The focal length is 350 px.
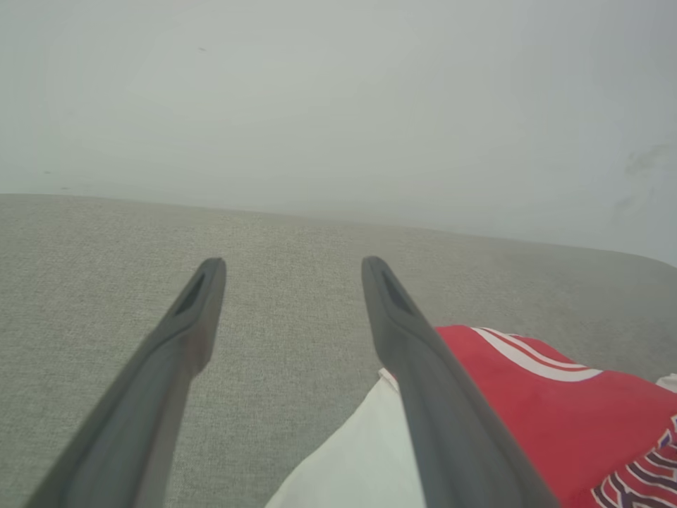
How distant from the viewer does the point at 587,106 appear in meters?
0.616

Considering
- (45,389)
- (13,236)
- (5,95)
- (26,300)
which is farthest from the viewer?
(5,95)

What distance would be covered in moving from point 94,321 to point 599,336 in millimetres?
454

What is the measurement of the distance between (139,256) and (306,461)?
234mm

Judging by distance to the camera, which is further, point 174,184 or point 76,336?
point 174,184

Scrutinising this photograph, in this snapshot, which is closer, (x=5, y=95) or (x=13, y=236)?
(x=13, y=236)

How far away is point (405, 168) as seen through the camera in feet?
2.076

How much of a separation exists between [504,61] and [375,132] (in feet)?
0.742

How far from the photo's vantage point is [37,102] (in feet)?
1.555

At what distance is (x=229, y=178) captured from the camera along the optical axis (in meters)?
0.594

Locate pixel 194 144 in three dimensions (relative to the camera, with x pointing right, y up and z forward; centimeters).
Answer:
(-24.2, 18.4, 55.0)

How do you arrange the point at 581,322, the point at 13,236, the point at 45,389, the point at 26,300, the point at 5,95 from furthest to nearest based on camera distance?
1. the point at 5,95
2. the point at 581,322
3. the point at 13,236
4. the point at 26,300
5. the point at 45,389

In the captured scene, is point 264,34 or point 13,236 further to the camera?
point 264,34

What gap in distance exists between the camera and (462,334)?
11.47 inches

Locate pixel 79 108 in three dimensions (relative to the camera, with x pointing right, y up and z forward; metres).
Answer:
(-0.408, 0.230, 0.489)

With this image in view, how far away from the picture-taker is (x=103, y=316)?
247mm

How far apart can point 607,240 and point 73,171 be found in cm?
109.5

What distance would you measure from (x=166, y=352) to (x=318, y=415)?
0.181m

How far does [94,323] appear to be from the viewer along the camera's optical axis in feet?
0.788

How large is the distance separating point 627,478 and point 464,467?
24.7 cm

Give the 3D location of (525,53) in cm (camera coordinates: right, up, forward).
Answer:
(29.3, 31.6, 54.9)

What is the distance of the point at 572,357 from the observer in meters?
0.322

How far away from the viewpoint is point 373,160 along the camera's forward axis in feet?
2.013
